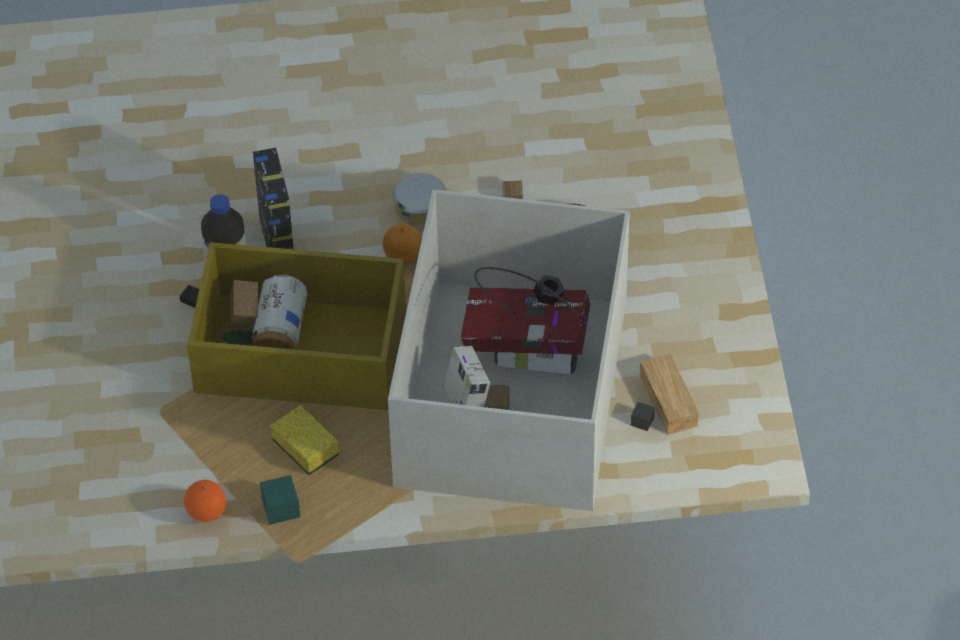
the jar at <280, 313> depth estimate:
489cm.
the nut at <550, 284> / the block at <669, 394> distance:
24cm.
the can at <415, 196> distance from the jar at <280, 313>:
36cm.
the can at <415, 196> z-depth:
512cm.
